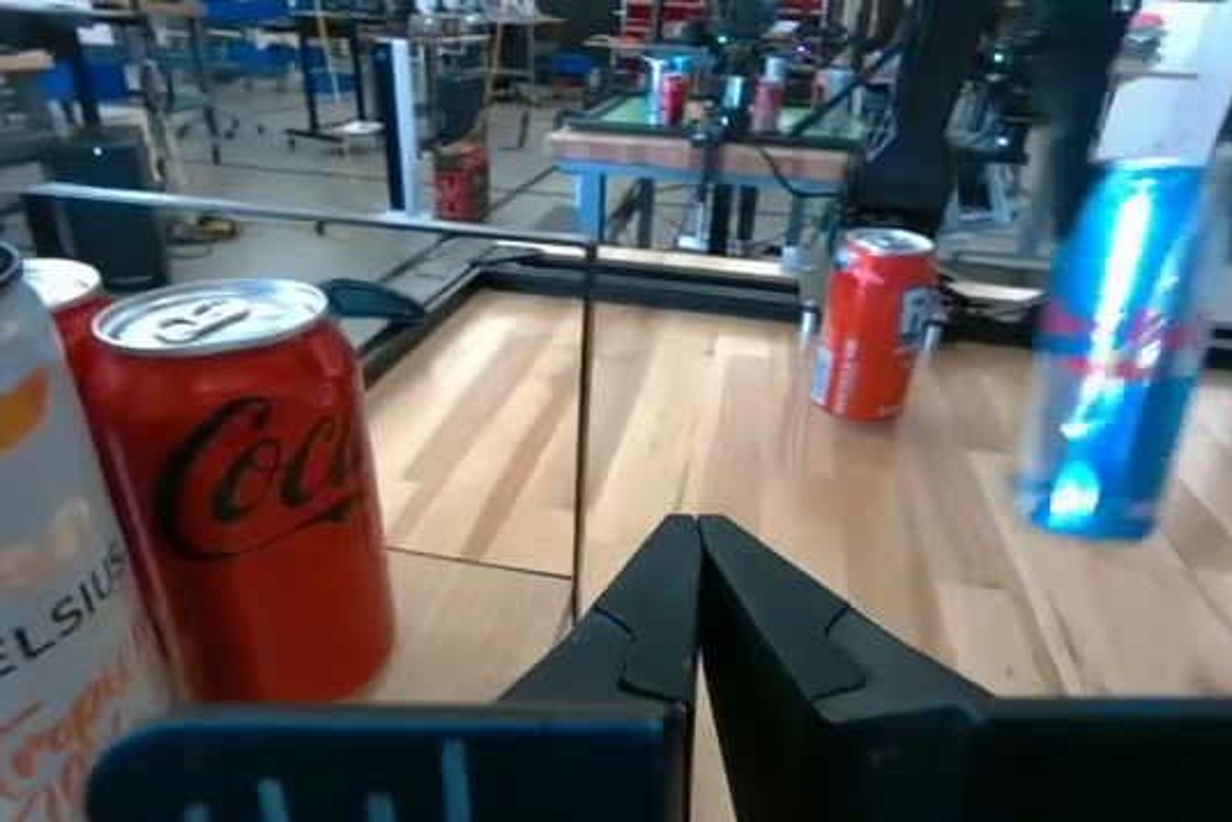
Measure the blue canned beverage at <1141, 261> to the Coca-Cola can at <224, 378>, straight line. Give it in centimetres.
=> They're about 27.7 cm apart.
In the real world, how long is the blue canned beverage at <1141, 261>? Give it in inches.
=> 5.2 in.
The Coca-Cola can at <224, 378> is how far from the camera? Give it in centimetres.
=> About 17.3 cm from the camera.
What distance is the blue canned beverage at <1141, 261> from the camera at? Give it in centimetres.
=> That's 24.5 cm.
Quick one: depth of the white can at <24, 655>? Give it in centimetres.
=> It's about 12.4 cm away.
